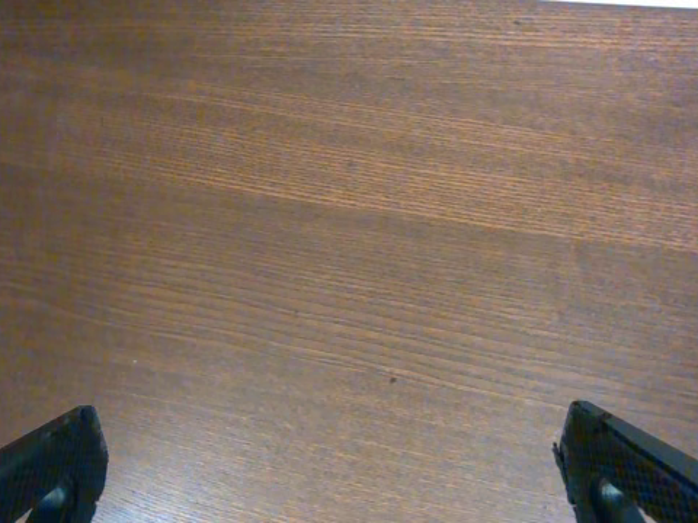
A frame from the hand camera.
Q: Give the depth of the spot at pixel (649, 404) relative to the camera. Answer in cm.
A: 28.3 centimetres
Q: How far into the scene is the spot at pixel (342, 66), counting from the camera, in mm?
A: 324 millimetres
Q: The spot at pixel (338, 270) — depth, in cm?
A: 31.3 centimetres
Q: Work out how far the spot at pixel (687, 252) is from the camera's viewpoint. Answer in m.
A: 0.287 metres
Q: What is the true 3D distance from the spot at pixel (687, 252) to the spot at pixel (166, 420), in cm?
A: 35.1 centimetres
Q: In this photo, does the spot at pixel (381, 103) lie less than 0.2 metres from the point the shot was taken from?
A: nope
